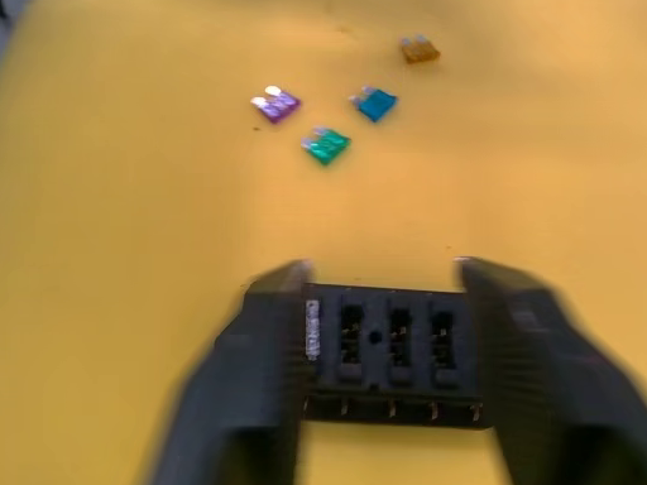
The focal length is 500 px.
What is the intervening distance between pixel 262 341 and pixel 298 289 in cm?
1.8

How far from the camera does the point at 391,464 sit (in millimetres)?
168

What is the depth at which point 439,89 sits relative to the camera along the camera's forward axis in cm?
24.6

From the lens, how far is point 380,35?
0.855ft

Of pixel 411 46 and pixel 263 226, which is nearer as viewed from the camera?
pixel 263 226

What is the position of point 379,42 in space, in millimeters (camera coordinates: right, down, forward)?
(30, -107, 259)

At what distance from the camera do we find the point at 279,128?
231 millimetres

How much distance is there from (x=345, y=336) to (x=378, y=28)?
7.05 inches

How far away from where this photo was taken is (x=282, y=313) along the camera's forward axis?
74 mm

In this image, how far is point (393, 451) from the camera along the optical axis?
6.67 inches

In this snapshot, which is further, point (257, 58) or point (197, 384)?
point (257, 58)

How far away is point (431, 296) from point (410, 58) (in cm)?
14.1

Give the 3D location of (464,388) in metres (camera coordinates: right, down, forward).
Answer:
(0.045, 0.047, 0.157)

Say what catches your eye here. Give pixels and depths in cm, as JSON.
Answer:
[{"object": "loose fuses", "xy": [325, 144], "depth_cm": 22.7}]

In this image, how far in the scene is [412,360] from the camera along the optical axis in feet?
0.524

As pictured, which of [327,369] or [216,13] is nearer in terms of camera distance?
[327,369]

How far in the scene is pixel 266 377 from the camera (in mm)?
64

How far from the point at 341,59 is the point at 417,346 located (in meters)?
0.159
